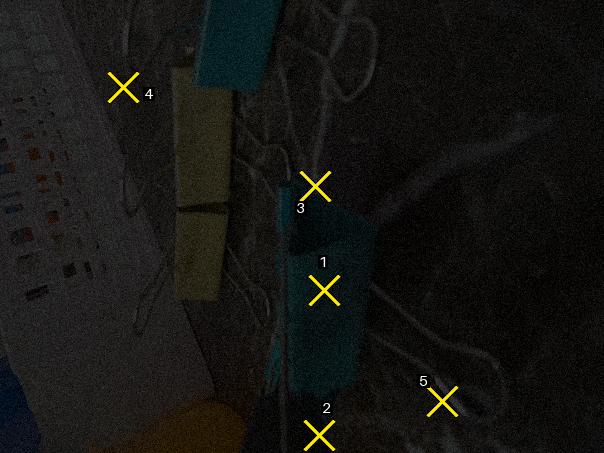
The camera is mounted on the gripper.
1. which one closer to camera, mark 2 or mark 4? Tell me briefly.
Mark 2.
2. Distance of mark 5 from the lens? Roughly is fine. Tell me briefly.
Roughly 117 millimeters from the viewpoint.
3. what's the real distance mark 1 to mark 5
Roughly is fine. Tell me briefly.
38 millimeters
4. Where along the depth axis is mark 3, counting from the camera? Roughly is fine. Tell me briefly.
Around 133 millimeters.
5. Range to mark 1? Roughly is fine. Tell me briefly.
109 millimeters or so.
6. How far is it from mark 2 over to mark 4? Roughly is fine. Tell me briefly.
Roughly 238 millimeters.
